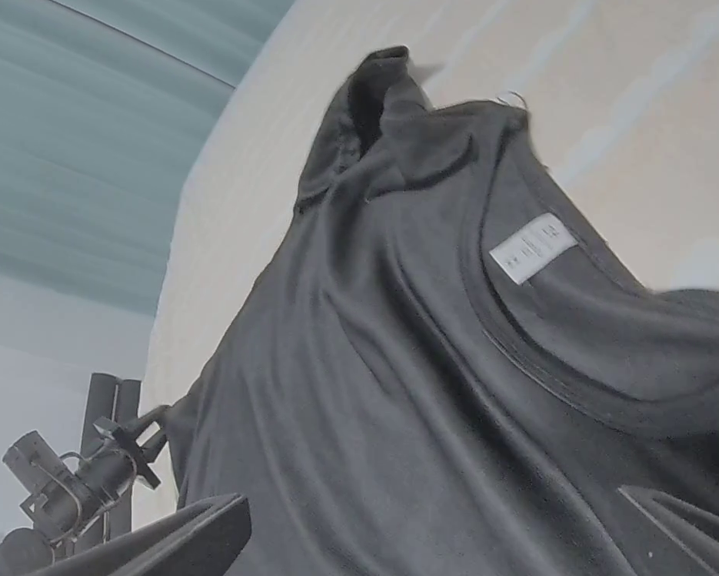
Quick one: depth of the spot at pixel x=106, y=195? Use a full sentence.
In camera coordinates, the spot at pixel x=106, y=195 has a depth of 176.9 cm.
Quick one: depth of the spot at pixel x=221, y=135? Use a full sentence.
In camera coordinates, the spot at pixel x=221, y=135 has a depth of 105.0 cm.
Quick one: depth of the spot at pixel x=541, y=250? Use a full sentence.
In camera coordinates, the spot at pixel x=541, y=250 has a depth of 15.9 cm.
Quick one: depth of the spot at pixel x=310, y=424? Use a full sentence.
In camera coordinates, the spot at pixel x=310, y=424 has a depth of 26.8 cm.
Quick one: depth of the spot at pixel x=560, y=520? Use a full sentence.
In camera coordinates, the spot at pixel x=560, y=520 has a depth of 11.8 cm.
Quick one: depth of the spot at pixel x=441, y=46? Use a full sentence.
In camera coordinates, the spot at pixel x=441, y=46 has a depth of 27.9 cm.
